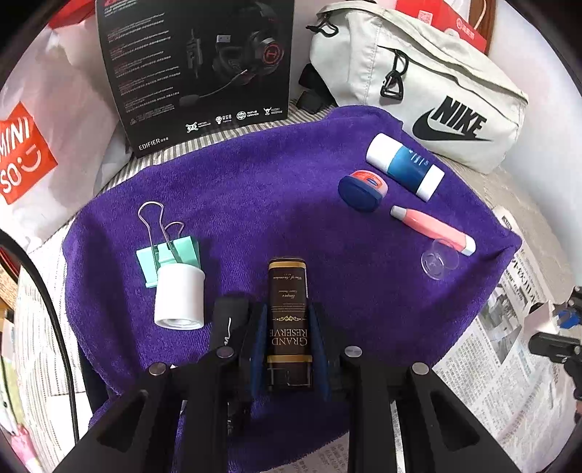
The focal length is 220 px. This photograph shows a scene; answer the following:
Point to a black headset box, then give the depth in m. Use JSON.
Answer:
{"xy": [200, 69], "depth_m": 0.165}

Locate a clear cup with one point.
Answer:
(438, 260)

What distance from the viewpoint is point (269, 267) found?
13.4 centimetres

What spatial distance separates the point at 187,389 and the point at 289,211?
0.14 m

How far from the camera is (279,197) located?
177 mm

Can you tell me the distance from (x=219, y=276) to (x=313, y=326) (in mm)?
70

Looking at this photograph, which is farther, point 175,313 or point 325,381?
point 175,313

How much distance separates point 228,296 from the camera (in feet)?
0.40

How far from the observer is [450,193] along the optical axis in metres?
0.17

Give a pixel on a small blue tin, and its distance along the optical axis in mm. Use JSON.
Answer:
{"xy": [361, 185], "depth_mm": 159}

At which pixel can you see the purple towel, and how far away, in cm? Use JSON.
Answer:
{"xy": [262, 203], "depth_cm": 17.3}

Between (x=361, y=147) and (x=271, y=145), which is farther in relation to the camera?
(x=361, y=147)

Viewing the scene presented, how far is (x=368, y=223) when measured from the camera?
16.7 cm

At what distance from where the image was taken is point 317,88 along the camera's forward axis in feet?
0.91

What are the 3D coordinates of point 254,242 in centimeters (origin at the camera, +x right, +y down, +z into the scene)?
(-2.3, -0.7, 15.4)

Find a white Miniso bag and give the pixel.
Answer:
[32, 145]

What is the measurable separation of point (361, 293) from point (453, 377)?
9.8cm

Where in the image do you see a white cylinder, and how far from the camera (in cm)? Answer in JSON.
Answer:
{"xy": [178, 302], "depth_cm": 10.3}

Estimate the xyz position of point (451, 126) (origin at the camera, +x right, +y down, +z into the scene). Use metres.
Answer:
(0.214, -0.165, 0.198)

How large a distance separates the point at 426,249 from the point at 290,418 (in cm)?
15.6

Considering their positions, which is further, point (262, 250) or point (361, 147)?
point (361, 147)

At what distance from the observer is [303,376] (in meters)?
0.10

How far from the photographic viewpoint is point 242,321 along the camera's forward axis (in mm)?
115
